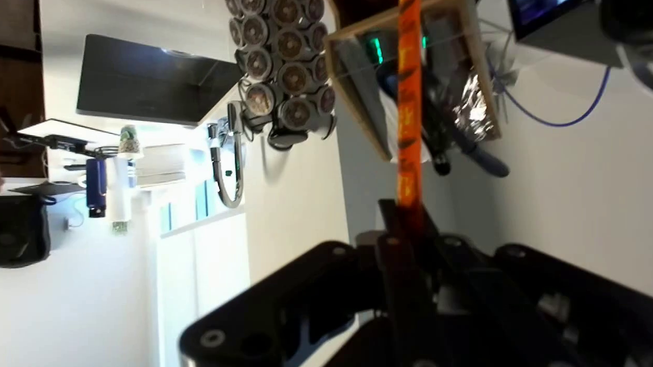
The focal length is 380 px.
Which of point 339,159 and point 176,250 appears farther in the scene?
point 176,250

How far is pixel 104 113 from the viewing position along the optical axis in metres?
1.30

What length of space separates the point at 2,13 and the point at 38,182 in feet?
2.98

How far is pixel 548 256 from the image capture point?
118 millimetres

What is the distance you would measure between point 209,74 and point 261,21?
0.82m

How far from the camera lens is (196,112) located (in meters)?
1.48

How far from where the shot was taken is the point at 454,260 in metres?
0.12

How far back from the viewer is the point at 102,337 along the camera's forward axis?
102.43 inches

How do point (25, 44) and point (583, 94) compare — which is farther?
point (25, 44)

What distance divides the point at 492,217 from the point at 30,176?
8.007 feet

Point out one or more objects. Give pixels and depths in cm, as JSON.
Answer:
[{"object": "holder", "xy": [336, 53], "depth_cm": 49.9}]

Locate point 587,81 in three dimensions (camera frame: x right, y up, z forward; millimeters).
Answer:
(596, 233, 869)

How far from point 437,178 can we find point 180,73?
0.98m

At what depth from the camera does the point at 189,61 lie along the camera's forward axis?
4.359 feet

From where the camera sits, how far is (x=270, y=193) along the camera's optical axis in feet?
4.10

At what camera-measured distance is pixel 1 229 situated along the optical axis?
2429 mm

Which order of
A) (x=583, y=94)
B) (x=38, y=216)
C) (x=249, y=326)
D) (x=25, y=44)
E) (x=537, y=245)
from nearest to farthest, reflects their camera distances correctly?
1. (x=249, y=326)
2. (x=583, y=94)
3. (x=537, y=245)
4. (x=25, y=44)
5. (x=38, y=216)

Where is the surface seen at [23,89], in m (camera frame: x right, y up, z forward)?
(-1.835, 0.568, 2.334)
